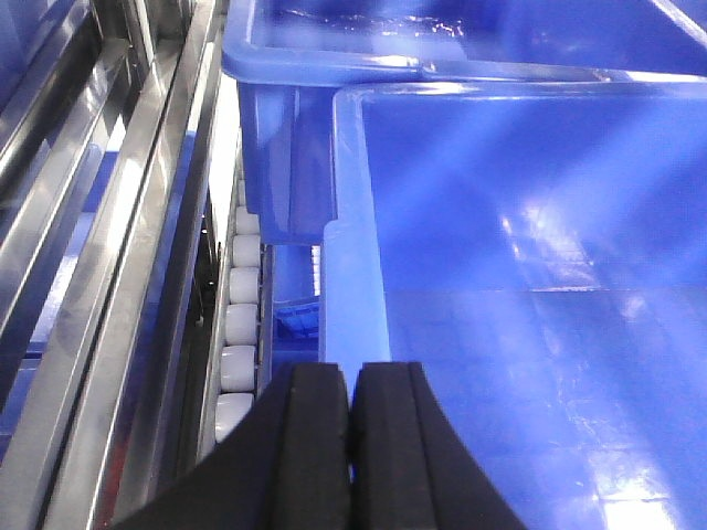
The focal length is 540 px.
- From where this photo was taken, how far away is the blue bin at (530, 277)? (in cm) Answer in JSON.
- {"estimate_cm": 42.1}
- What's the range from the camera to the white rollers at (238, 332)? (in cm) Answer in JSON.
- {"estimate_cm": 40.5}
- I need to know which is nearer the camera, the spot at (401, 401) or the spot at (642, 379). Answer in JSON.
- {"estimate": "spot at (401, 401)"}
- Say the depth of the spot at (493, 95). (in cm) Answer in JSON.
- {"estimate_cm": 30.8}
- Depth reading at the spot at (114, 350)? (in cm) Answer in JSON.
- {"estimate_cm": 35.0}
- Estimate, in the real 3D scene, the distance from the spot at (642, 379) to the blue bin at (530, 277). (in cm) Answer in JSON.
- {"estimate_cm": 10.0}
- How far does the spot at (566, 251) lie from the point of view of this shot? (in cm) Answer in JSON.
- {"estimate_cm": 40.3}
